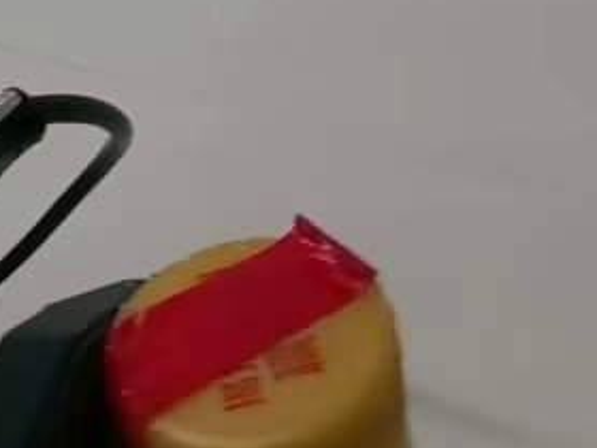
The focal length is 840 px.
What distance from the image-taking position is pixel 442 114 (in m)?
0.397

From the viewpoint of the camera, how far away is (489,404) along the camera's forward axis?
0.273 metres

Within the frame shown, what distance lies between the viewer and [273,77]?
0.450 m

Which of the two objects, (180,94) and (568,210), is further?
(180,94)

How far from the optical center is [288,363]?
0.080 metres

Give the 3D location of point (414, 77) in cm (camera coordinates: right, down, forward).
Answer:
(5.8, -7.4, 42.3)

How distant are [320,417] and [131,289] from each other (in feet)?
0.098

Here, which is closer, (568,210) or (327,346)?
(327,346)

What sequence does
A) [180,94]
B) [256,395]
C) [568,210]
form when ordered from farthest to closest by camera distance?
[180,94] → [568,210] → [256,395]

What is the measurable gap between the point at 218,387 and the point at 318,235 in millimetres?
21

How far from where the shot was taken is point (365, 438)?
0.078m

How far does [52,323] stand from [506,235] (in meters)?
0.268

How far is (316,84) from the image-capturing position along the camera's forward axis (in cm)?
43.8

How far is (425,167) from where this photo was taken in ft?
1.213

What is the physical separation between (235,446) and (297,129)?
342 millimetres

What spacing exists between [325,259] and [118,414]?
0.084 ft

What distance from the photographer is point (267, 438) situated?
2.92 inches

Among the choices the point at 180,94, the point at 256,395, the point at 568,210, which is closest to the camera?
the point at 256,395

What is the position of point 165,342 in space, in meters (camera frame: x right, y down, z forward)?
(-0.013, 0.011, 0.079)

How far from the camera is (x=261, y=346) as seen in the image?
0.081 metres

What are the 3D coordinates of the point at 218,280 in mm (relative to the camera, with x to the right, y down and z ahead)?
(-8, 6, 85)
